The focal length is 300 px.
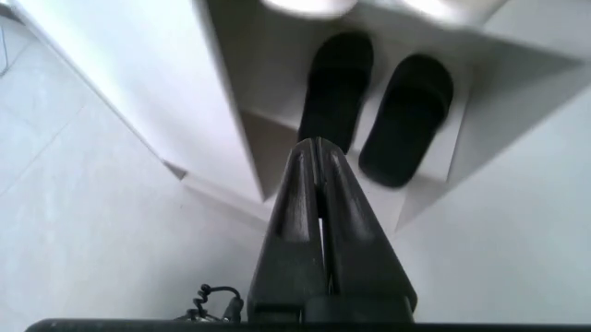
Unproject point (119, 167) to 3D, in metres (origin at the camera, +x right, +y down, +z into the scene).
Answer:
(-0.511, 0.007, 0.889)

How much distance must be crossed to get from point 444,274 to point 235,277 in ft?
1.722

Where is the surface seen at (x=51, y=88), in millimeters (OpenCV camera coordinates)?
(-816, -259, 1017)

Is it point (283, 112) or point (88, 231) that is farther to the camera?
point (88, 231)

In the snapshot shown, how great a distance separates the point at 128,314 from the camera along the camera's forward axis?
732 mm

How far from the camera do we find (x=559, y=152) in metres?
0.197

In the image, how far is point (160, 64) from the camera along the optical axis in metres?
0.343

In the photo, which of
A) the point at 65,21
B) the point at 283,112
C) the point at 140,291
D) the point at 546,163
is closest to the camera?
the point at 546,163

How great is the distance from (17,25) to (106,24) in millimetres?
1226

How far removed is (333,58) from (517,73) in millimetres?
238

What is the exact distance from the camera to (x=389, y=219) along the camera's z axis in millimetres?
649

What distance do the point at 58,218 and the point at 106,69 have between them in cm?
64.9

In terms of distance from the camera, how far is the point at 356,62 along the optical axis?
46.6 cm

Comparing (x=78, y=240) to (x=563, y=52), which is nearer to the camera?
(x=563, y=52)

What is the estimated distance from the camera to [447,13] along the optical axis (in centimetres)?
21.7

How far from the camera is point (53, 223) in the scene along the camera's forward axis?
835mm

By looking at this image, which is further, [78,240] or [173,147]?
[78,240]

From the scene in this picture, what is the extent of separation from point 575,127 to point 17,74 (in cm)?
145.3

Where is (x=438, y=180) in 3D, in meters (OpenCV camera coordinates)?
(0.214, 0.023, 0.448)

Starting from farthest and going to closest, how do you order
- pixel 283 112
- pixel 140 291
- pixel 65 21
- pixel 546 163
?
pixel 140 291, pixel 283 112, pixel 65 21, pixel 546 163

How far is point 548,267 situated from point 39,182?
45.14 inches

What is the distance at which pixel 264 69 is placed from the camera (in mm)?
504

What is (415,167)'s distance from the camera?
42.9 centimetres
